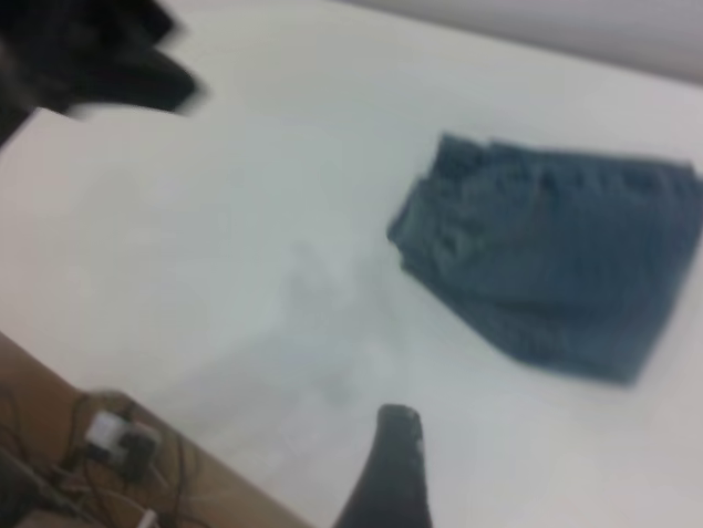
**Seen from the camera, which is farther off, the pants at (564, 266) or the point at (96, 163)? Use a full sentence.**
Comparing the point at (96, 163) and the pants at (564, 266), the more distant object is the point at (96, 163).

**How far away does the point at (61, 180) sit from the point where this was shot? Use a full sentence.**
The camera sees the point at (61, 180) at a depth of 35.2 in.

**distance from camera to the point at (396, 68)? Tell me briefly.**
The camera depth at the point at (396, 68) is 31.9 in.

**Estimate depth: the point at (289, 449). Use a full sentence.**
Seen from the camera, the point at (289, 449) lies at a depth of 24.3 in.

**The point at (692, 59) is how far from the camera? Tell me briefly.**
The camera depth at the point at (692, 59) is 27.7 in.

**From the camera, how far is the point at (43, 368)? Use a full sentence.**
The camera sees the point at (43, 368) at a depth of 28.9 in.

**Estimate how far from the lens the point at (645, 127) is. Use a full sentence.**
The distance from the camera to the point at (645, 127) is 26.3 in.

